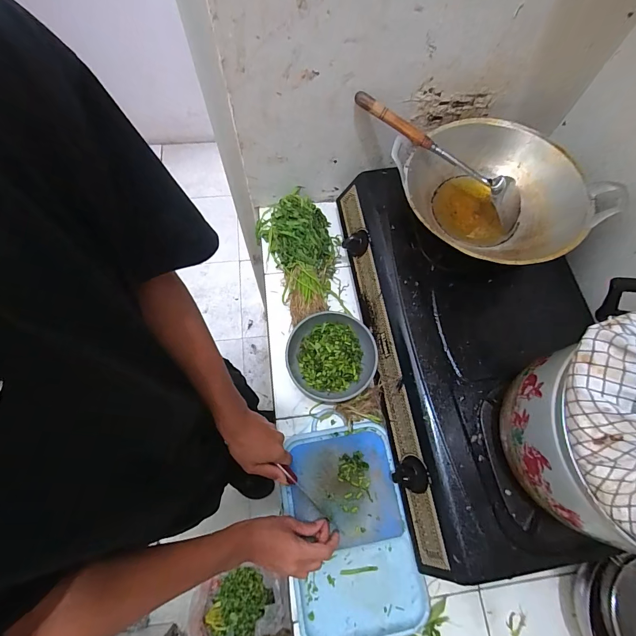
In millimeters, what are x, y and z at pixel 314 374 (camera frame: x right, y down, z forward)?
(-7, 103, 627)

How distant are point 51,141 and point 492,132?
0.656 m

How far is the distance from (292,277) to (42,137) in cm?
45.9

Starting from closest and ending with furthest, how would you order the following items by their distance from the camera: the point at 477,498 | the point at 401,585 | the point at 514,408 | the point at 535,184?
the point at 514,408 < the point at 477,498 < the point at 401,585 < the point at 535,184

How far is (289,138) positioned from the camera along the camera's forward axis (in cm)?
62.0

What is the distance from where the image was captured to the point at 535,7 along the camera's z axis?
48.3 centimetres

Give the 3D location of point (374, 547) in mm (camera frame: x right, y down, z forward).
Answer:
(92, 373, 561)

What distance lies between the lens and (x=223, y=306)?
1538 millimetres

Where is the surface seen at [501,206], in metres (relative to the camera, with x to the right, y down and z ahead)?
(0.310, -0.189, 0.580)

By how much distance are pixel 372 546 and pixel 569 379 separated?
408mm

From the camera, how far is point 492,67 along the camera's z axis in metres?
0.554

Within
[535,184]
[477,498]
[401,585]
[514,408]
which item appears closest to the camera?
[514,408]

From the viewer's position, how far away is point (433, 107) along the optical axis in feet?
1.979

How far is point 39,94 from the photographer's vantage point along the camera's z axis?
0.223 meters

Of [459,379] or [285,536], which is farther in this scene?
[459,379]

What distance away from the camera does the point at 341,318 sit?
63.7cm

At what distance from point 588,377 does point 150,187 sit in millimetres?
446

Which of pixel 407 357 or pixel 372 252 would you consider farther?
pixel 372 252

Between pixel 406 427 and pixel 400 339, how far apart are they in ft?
0.470

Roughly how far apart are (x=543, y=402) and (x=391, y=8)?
0.530 meters

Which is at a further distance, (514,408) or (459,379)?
(459,379)

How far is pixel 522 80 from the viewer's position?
582mm

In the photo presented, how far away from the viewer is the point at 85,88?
0.217m
